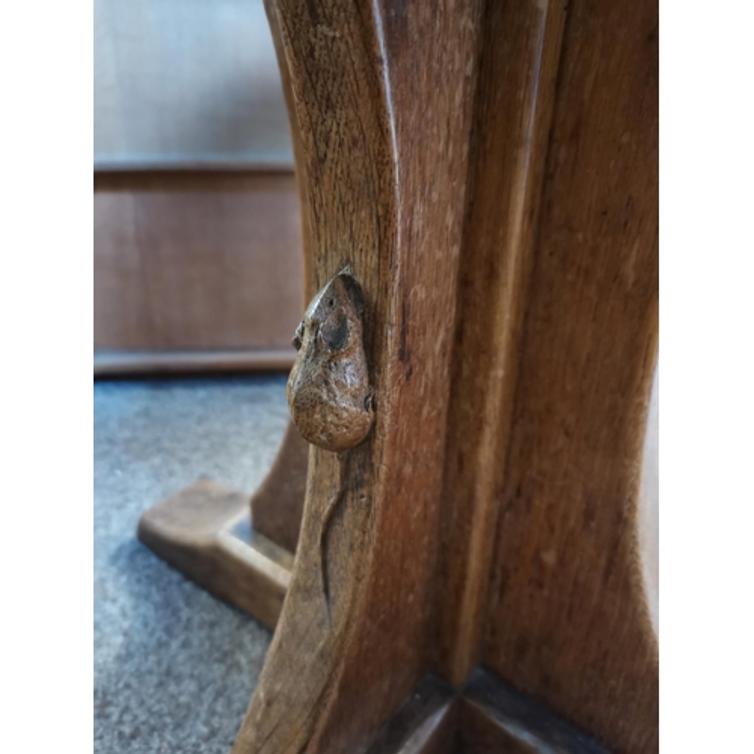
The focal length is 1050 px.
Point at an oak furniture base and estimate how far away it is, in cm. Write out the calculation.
Pixel: (219, 548)
Edge pixels: (162, 501), (282, 599)
Apparent size = √((282 - 162)² + (599 - 501)²) = 155 px
Physical size ≈ 8.5 cm
Distance from the camera = focal length · physical size / apparent size = 1050 · 8.5 / 155 = 57.6 cm
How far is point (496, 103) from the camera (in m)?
0.372
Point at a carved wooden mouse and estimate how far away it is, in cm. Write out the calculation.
Pixel: (332, 370)
Edge pixels: (329, 450), (337, 275)
Apparent size = √((337 - 329)² + (450 - 275)²) = 175 px
Physical size ≈ 6.2 cm
Distance from the camera = focal length · physical size / apparent size = 1050 · 6.2 / 175 = 37.2 cm
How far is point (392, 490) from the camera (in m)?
0.392
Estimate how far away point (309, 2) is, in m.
0.346
